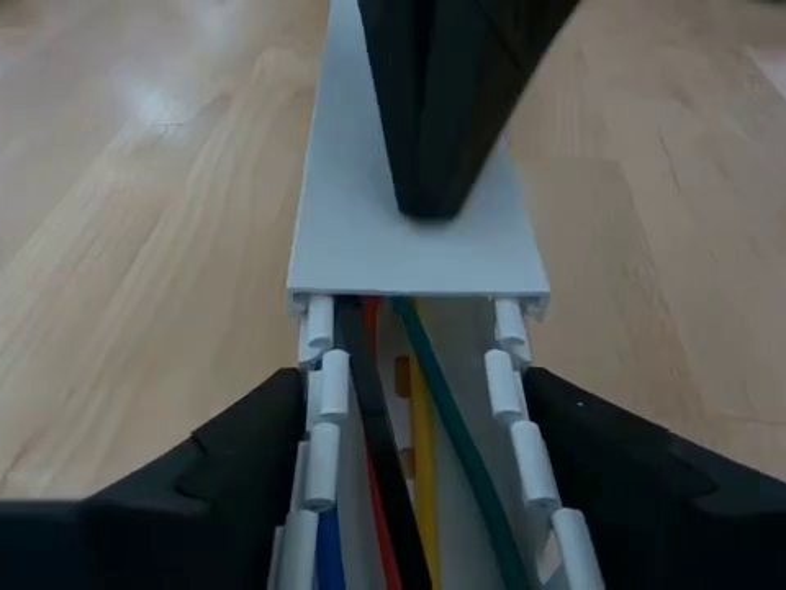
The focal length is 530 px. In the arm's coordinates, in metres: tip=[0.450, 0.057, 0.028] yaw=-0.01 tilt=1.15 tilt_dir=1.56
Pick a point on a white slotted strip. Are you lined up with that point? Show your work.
White slotted strip: pixel (416, 231)
Spot straight below the gripper: (415, 445)
Error right in the image ≈ 0.000 m
Error up in the image ≈ 0.025 m
Image right, in the arm's axes = (cos(yaw), sin(yaw)) = (cos(-0.01), sin(-0.01)) = (1.000, -0.010)
Image up, in the arm's axes = (-sin(yaw), cos(yaw)) = (0.010, 1.000)
Move = error right × image right + error up × image up = 0.000 × (1.000, -0.010) + 0.025 × (0.010, 1.000) = (0.000, 0.025) m
New position = tip + move = (0.450, 0.057) + (0.000, 0.025) = (0.450, 0.082) m
Distance to move = √(0.000² + 0.025²) = 0.025 m
Lined up (within 0.02 m)? 0.025 ≥ 0.02, so no
